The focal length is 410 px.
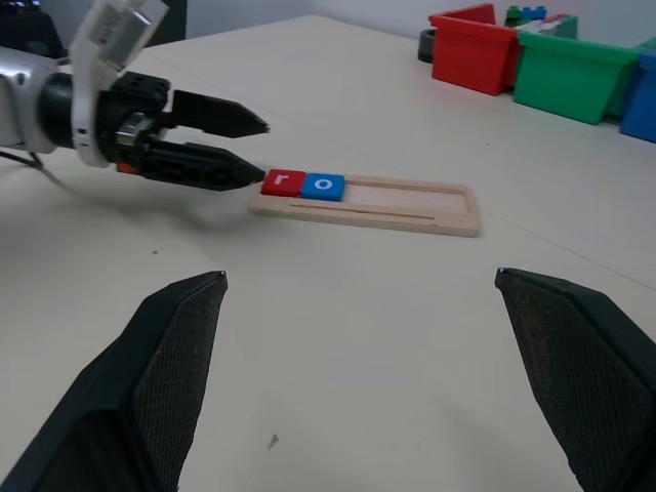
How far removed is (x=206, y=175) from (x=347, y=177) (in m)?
0.130

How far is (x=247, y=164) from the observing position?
265mm

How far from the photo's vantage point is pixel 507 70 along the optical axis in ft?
1.754

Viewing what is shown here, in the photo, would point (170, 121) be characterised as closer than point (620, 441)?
No

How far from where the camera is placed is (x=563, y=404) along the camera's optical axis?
0.077 metres

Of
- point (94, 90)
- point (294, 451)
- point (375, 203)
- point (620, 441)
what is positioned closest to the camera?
point (620, 441)

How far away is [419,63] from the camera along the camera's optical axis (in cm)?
64.8

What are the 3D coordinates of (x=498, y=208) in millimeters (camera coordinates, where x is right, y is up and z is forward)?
(143, 30, 327)

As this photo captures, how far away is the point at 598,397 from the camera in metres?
0.067

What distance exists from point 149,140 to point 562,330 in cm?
24.8

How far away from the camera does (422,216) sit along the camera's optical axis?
306mm

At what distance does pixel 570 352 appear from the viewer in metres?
0.074

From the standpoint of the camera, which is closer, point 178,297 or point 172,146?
point 178,297

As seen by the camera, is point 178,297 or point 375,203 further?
point 375,203

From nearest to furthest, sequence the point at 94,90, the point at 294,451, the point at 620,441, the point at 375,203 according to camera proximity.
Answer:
the point at 620,441
the point at 294,451
the point at 94,90
the point at 375,203

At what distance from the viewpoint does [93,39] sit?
21.9cm

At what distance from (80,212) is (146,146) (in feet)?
0.348

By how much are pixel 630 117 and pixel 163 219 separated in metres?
0.501

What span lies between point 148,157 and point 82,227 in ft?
0.305

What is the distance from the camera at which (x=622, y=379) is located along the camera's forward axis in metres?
0.061

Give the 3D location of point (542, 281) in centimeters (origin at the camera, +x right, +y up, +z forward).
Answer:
(4.6, -0.8, 8.5)

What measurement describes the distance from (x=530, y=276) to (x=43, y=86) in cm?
29.0

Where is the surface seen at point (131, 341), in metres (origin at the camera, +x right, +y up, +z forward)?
(-0.031, -0.016, 0.065)
